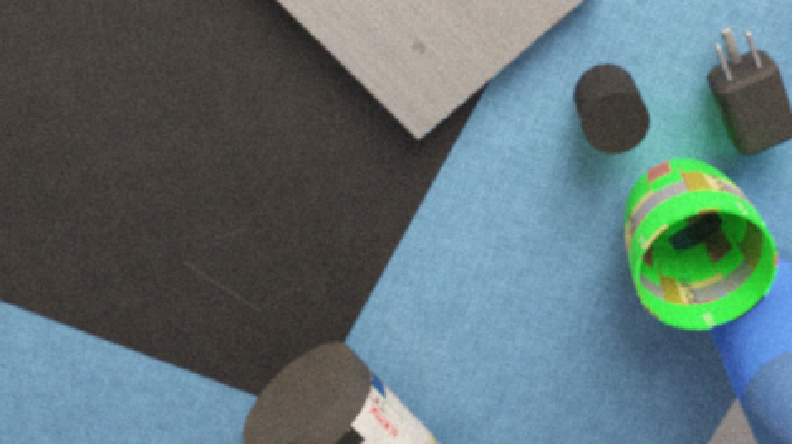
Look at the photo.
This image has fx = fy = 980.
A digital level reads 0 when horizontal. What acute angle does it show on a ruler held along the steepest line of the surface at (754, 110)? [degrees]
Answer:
0
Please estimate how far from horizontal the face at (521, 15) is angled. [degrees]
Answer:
0
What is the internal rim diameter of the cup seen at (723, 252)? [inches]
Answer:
2
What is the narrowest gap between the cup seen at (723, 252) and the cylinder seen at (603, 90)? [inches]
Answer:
1
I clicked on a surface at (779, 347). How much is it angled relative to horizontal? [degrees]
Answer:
90
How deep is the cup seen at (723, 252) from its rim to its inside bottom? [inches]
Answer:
2
